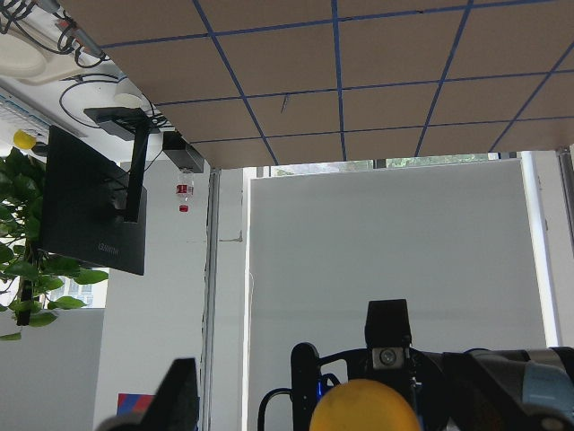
- Is the distance from the camera to point x=360, y=38 smaller than the distance from the camera to point x=506, y=325?
- yes
- What's the range from the camera to point x=261, y=271? Answer in a sentence.
- That's 2.59 m.
- What's the range from the camera to point x=454, y=181? Tell me briefly.
- 2.52 m or so.
- What distance separates point x=249, y=195 from the camera? Tell me briefly.
- Somewhere near 2.72 m.
